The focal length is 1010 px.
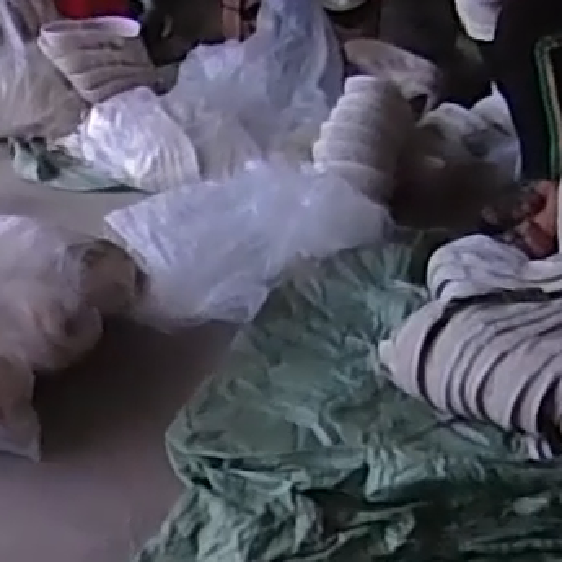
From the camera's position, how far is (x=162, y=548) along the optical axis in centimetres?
121.3

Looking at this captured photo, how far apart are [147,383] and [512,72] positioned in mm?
815

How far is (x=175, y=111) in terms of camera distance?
2216 mm

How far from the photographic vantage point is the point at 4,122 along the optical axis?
2379mm

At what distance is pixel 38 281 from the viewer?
1.490m

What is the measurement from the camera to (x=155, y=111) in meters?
2.189

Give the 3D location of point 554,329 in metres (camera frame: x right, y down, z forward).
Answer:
(0.371, 0.067, 1.413)

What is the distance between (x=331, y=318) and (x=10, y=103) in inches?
44.02

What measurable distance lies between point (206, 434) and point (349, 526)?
26.6 centimetres

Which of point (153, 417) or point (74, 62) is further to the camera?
point (74, 62)

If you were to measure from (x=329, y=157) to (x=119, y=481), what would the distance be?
2.808ft

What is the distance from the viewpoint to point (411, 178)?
228.2 cm

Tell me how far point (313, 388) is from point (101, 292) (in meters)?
0.403

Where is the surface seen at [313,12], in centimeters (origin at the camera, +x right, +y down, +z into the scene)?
(7.3, -63.2, 240.3)

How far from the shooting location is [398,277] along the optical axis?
177.8cm

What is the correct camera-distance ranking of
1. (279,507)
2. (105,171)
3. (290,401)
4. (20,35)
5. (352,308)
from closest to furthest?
(279,507), (290,401), (352,308), (105,171), (20,35)

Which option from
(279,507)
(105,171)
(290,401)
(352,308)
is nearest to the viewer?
(279,507)

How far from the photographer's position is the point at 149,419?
1533 millimetres

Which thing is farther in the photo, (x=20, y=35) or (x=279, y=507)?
(x=20, y=35)

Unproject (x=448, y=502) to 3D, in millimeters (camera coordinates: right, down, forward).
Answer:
(209, 279, 1284)

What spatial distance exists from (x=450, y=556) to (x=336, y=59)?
150.4 cm

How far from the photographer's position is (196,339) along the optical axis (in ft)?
6.182

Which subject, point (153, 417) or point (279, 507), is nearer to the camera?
point (279, 507)
